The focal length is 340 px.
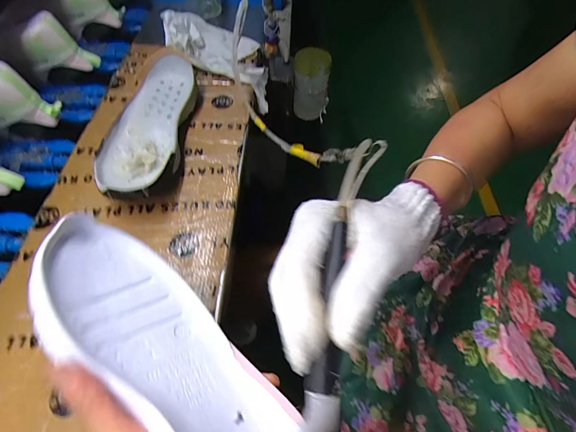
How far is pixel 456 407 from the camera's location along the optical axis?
12.78 inches

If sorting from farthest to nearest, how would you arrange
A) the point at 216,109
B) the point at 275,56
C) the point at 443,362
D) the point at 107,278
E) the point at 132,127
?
1. the point at 275,56
2. the point at 216,109
3. the point at 132,127
4. the point at 443,362
5. the point at 107,278

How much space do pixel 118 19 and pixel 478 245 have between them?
0.72 metres

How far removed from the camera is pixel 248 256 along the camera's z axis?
592 millimetres

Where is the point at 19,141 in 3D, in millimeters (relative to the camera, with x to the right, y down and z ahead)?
(-409, -114, 513)

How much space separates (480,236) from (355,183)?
0.25m

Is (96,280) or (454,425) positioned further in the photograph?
(454,425)

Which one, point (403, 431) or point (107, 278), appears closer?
point (107, 278)

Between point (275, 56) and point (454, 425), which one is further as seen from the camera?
point (275, 56)

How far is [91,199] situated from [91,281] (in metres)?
0.20

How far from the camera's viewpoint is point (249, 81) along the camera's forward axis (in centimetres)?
54.4

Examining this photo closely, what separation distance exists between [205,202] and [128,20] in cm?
49.1

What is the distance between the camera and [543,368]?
216mm

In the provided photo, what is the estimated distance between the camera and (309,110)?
71.4 centimetres

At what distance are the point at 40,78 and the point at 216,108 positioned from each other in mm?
315

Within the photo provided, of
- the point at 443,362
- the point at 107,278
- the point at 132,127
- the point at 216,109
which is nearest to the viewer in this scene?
the point at 107,278

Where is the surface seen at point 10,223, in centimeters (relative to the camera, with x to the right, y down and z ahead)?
(-35.3, 1.0, 42.8)

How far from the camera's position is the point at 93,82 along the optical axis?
589 millimetres

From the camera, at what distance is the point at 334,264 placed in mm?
206

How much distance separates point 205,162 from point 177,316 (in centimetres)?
24.7

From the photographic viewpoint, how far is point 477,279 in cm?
35.1

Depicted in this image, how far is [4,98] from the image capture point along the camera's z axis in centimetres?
44.3

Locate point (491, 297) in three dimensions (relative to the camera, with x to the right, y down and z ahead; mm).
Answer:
(197, 79, 325)
